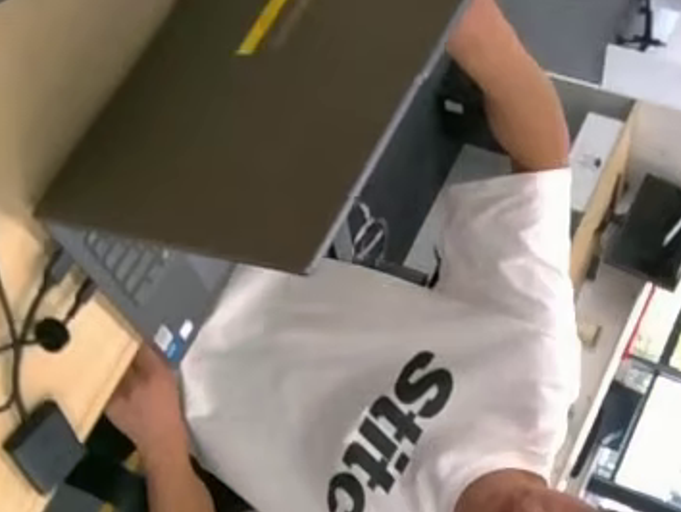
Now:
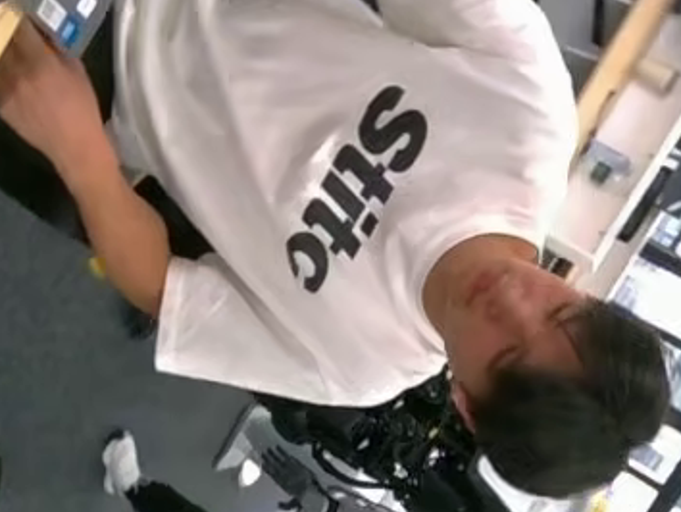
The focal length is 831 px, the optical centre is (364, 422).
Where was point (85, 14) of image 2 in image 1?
[185, 336]
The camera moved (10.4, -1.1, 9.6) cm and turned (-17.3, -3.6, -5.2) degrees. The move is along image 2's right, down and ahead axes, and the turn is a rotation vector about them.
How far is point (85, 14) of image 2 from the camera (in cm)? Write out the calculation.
Match in image 1: (185, 336)
Lens distortion: small
Without the rotation = (185, 336) rotated by (17.3, 3.6, 5.2) degrees = (248, 53)
Disparity in x = 248 − 85 = 163 px
Pixels from centre = 248 − 364 = -116 px
Depth = (focal length × move right − pixels from centre × move ahead) / disparity = (831 × 10.4 − (-116) × 9.6) / 163 = (8642.4 − (-1113.6)) / 163 = 9756 / 163 = 59.9 cm
